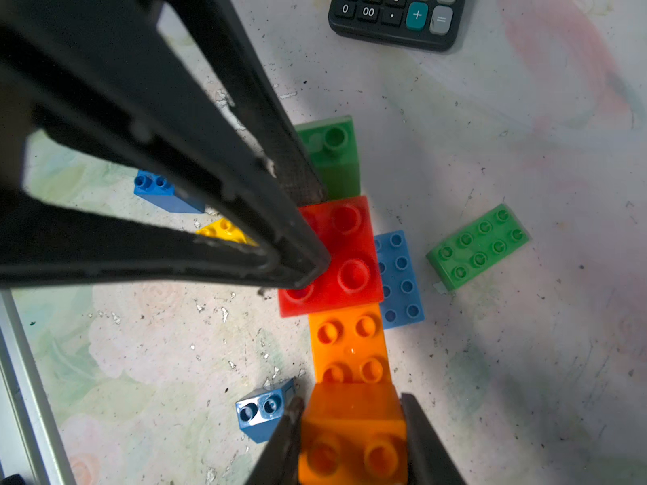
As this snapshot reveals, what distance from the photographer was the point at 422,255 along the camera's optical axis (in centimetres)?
21.6

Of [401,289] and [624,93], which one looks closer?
[401,289]

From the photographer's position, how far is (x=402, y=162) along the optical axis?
23.7 cm

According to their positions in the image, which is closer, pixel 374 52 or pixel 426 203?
pixel 426 203

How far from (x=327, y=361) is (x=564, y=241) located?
22.4 centimetres

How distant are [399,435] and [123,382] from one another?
0.794ft

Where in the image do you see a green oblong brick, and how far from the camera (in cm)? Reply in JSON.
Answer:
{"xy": [478, 245], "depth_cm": 19.2}

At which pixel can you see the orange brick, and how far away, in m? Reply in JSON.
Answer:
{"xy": [353, 429], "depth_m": 0.074}

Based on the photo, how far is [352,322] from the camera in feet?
0.308

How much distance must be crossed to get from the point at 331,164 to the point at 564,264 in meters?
0.216

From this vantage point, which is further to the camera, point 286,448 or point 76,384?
point 76,384

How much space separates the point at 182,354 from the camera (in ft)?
0.739

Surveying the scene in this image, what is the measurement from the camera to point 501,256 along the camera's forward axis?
18.9cm

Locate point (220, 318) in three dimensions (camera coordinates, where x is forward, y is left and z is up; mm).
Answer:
(227, 82, -58)

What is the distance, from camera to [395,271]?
196 mm

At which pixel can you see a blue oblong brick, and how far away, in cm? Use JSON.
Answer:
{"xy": [399, 277], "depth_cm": 19.5}

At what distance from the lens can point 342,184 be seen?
10.3cm

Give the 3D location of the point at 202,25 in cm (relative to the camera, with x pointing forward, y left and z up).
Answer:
(6.7, 2.8, 4.7)

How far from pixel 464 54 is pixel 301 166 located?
26.1 cm

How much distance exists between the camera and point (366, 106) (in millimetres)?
254
